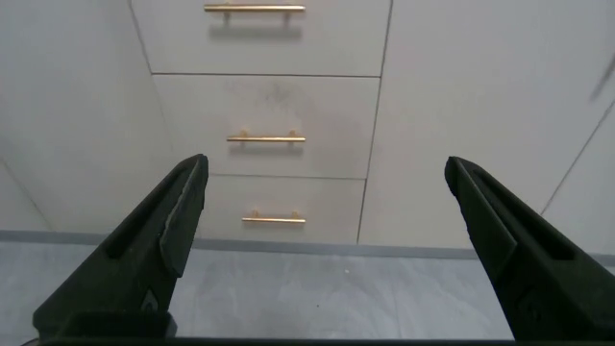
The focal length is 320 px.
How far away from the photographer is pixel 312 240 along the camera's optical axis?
84.4 centimetres

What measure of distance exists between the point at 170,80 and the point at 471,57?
51.3cm

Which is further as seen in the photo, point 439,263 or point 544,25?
point 439,263

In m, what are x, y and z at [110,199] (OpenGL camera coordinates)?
(-0.488, -0.068, -0.777)

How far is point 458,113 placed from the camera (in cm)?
57.3

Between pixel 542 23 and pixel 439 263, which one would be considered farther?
pixel 439 263

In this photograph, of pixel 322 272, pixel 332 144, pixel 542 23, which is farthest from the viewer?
pixel 322 272

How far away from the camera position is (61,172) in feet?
2.395

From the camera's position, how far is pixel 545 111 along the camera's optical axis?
1.831 feet

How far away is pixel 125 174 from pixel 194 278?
1.032 ft

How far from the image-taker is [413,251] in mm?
885

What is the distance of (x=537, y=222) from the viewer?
8.9cm

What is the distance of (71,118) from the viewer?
626mm

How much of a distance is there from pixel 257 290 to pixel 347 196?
334mm

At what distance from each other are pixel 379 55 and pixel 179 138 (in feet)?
1.369

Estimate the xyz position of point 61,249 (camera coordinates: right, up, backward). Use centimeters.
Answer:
(-69.7, -22.0, -88.5)

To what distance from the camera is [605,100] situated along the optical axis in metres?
0.538

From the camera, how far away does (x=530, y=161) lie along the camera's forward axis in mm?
632

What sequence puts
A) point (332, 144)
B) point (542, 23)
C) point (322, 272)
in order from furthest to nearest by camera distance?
1. point (322, 272)
2. point (332, 144)
3. point (542, 23)

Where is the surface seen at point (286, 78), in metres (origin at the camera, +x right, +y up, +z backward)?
(-0.033, 0.164, -0.547)

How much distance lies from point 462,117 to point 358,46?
0.785ft

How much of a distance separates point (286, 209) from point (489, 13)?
0.545m
